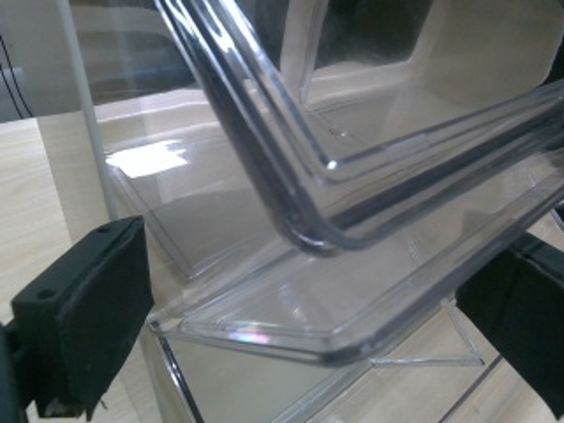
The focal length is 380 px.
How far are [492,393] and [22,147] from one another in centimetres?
43.8

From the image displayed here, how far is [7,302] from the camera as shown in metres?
0.237

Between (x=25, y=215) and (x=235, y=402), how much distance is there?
0.219 metres

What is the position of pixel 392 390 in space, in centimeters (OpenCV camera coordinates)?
(6.9, 11.3, 24.4)

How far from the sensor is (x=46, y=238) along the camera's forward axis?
280 millimetres

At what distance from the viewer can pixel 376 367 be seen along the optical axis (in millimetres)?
253

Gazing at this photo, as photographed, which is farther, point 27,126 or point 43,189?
point 27,126

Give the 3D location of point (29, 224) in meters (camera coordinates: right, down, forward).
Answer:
(-0.197, 0.010, 0.286)

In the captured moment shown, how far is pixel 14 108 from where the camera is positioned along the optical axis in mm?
1244

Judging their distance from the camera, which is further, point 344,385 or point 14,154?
point 14,154

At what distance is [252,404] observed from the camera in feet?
0.721

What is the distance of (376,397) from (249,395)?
0.260 feet

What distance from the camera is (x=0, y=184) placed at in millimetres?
311

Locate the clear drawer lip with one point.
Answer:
(286, 339)

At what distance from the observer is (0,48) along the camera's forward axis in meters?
1.203

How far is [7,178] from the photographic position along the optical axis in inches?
12.47

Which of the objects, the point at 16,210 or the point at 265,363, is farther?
the point at 16,210

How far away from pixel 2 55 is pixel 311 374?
150.5 centimetres
